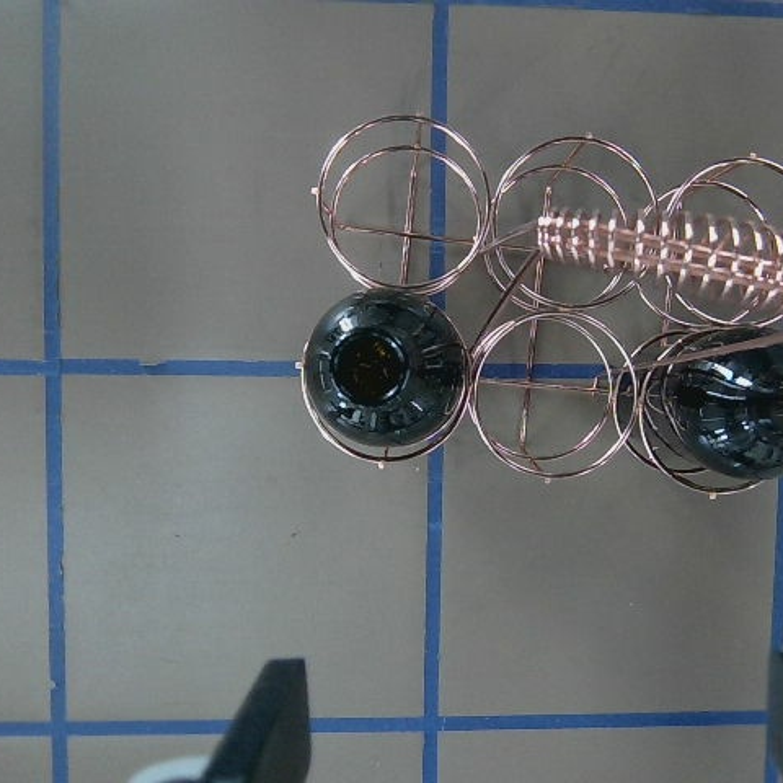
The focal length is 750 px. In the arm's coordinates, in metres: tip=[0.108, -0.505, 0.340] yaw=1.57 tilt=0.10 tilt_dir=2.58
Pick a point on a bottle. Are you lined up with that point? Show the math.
Bottle: pixel (754, 411)
Where the gripper would land: (470, 474)
Gap right in the picture ~ 0.115 m
Gap up in the picture ~ 0.047 m
Picture right, in the arm's axes = (cos(yaw), sin(yaw)) = (cos(1.57), sin(1.57)) = (0.001, 1.000)
Picture up, in the arm's axes = (-sin(yaw), cos(yaw)) = (-1.000, 0.001)
Move = gap right * picture right + gap up * picture up = 0.115 * (0.001, 1.000) + 0.047 * (-1.000, 0.001) = (-0.047, 0.115) m
Target = tip + move = (0.108, -0.505) + (-0.047, 0.115) = (0.061, -0.390) m
Distance to move = sqrt((-0.047)**2 + 0.115**2) = 0.124 m
Lined up (within 0.02 m)? 0.124 >= 0.02, so no
